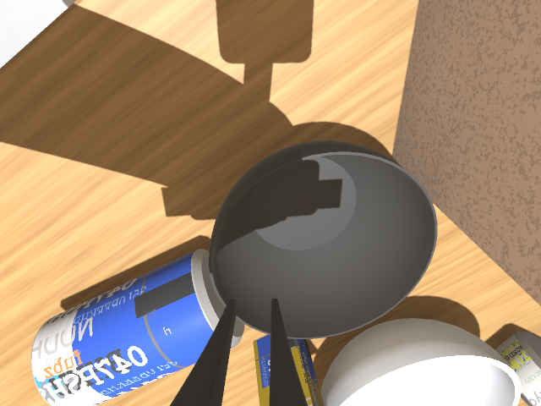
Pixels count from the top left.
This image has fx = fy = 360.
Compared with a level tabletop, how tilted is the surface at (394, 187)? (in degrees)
66 degrees.
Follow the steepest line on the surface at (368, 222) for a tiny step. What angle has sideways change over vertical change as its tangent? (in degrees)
37 degrees.
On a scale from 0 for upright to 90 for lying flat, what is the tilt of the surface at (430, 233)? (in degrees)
3 degrees.
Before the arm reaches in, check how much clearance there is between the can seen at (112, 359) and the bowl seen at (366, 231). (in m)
0.008 m.
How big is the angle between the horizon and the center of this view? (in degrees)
59 degrees.
